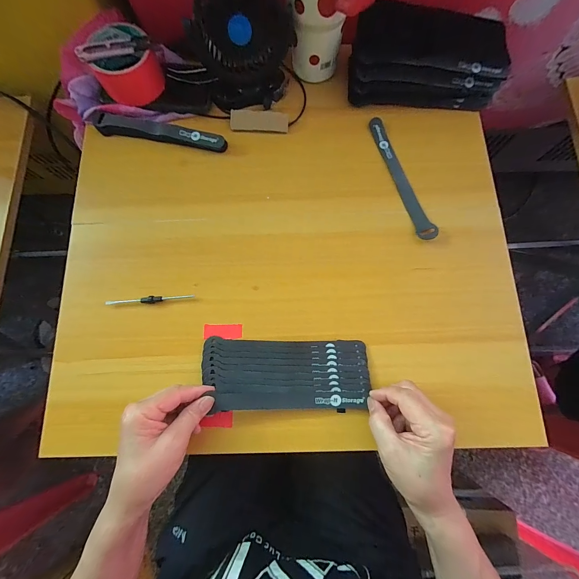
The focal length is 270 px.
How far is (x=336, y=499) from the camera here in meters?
0.368

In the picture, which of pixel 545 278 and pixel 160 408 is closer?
pixel 160 408

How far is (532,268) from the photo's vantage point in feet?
2.992

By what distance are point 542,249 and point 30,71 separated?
71.34 inches

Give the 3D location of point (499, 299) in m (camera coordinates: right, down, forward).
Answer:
(0.261, 0.013, 0.336)

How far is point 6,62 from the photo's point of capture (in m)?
0.855

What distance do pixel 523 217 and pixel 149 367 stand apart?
4.583 feet

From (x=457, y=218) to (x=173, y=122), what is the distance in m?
0.428

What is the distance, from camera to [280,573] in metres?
0.280

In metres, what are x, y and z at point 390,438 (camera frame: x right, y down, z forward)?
(0.099, 0.145, 0.264)

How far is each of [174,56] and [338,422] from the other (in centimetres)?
58.2

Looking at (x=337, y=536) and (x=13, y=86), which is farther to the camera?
(x=13, y=86)

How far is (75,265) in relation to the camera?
37.0 cm

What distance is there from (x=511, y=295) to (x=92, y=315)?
0.536 metres

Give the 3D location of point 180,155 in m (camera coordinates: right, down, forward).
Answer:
(-0.158, -0.195, 0.393)

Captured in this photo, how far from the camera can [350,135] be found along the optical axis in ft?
1.320

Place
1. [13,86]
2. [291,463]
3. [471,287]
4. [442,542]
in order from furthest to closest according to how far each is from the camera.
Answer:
[13,86] > [291,463] > [471,287] > [442,542]

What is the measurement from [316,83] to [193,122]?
7.88 inches

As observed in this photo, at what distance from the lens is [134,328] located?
356 mm

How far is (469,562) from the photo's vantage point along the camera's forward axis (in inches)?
9.73

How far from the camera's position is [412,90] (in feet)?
1.275

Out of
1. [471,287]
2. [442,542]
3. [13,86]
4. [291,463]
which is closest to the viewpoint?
[442,542]

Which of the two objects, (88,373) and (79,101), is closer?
(88,373)
